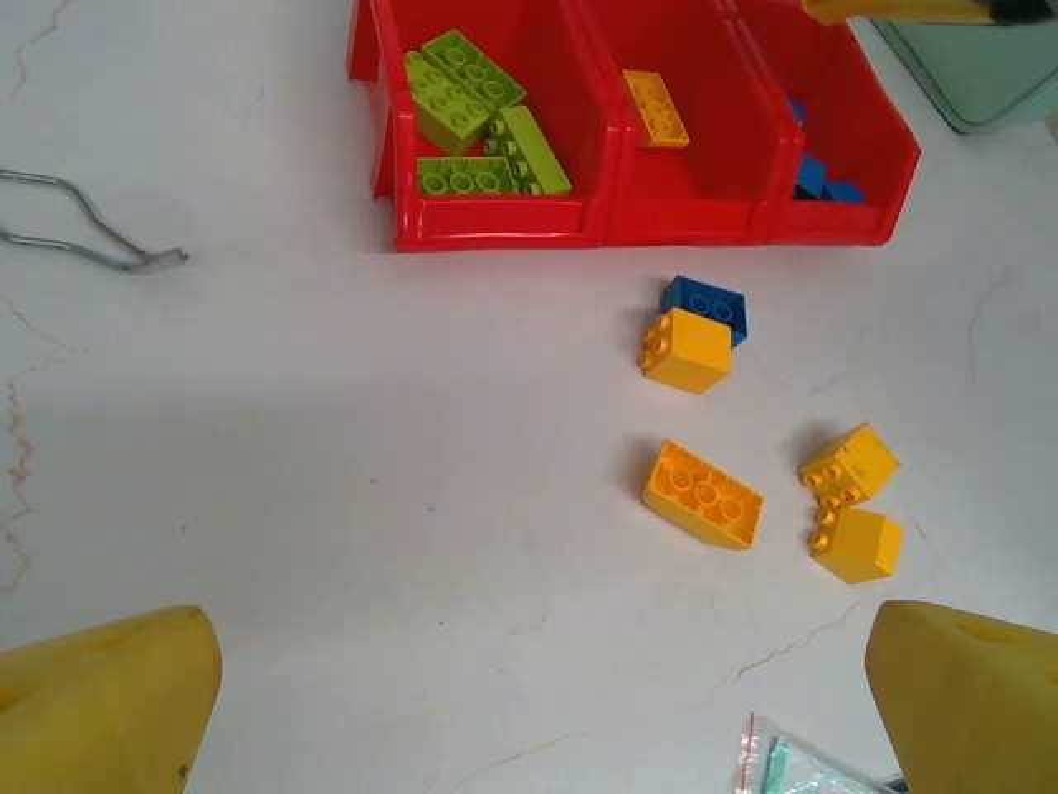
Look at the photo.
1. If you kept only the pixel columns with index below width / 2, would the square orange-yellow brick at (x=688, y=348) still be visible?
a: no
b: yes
a: no
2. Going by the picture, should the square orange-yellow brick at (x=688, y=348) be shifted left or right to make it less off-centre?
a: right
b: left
b: left
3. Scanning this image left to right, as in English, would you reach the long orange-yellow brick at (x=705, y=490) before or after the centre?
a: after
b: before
a: after
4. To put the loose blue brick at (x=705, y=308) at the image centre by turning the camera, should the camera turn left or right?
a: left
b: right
b: right
